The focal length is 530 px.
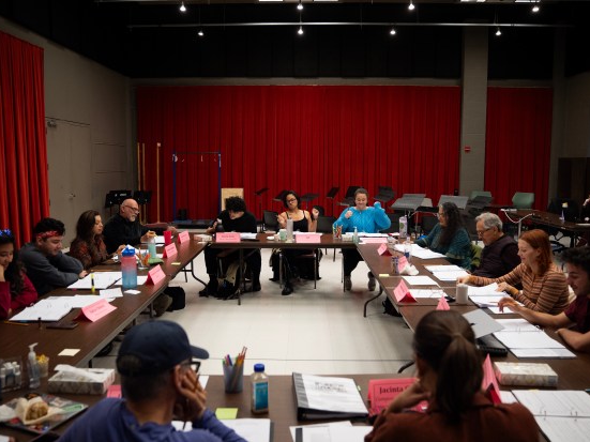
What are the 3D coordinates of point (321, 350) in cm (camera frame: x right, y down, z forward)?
(22, 105, 427)

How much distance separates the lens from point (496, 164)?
11.8m

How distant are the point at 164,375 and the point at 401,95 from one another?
36.4 feet

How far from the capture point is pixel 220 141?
11771 millimetres

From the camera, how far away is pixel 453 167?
1179 centimetres

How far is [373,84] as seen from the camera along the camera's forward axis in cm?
1157

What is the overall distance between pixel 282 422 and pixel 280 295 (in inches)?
163

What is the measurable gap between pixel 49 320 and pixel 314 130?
9469 millimetres

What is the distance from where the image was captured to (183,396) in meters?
1.29

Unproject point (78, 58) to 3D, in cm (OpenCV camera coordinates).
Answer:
(-378, -284, 924)

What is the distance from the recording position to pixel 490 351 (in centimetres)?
231

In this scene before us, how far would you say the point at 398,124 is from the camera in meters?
11.7

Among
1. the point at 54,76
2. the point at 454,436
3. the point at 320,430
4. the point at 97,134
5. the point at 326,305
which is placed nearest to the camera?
the point at 454,436

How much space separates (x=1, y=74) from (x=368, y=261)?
5.48 m

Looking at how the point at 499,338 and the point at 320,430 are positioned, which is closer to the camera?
the point at 320,430

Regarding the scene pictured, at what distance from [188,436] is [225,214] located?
17.0ft

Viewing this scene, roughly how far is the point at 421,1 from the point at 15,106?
7303mm

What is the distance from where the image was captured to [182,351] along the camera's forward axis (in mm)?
1241

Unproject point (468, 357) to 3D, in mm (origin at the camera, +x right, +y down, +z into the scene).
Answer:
(414, 327, 1252)

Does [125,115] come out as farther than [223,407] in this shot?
Yes

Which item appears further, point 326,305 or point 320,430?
point 326,305

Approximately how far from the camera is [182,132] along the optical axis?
38.6 ft

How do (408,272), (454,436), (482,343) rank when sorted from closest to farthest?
1. (454,436)
2. (482,343)
3. (408,272)
